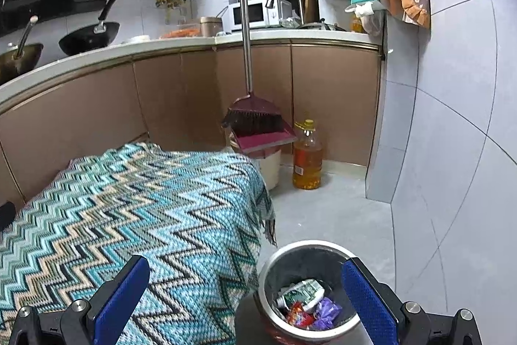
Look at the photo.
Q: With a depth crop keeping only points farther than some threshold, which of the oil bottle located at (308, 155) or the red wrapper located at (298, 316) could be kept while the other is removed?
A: the oil bottle
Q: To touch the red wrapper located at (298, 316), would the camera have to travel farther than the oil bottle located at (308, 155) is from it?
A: no
